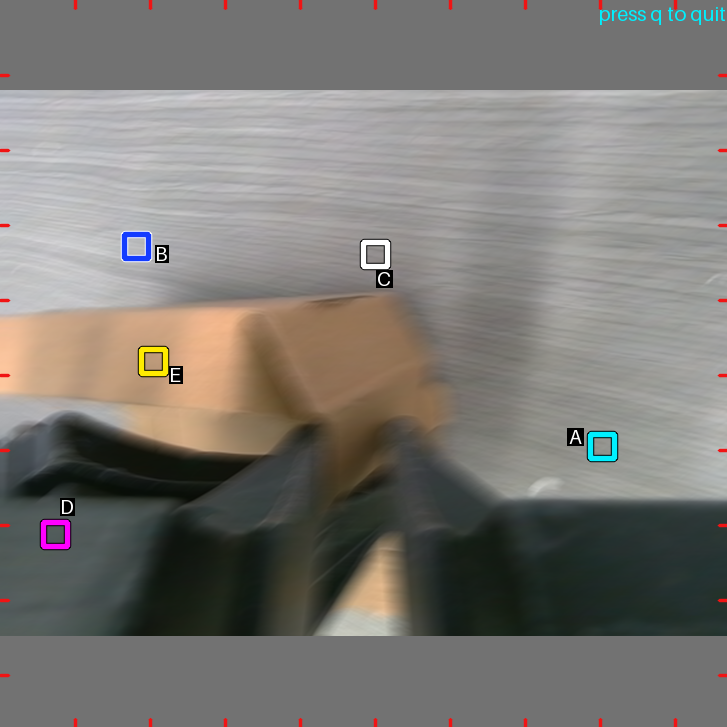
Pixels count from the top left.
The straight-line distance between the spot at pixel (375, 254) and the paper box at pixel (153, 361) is 9.6cm.
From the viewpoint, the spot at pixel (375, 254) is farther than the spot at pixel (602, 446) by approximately 2.8cm.
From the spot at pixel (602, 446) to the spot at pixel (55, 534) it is 16.0cm.
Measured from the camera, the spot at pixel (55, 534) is 3.3cm away.
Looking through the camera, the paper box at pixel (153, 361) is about 12.0cm away.
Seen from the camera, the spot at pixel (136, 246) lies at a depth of 24.5cm.
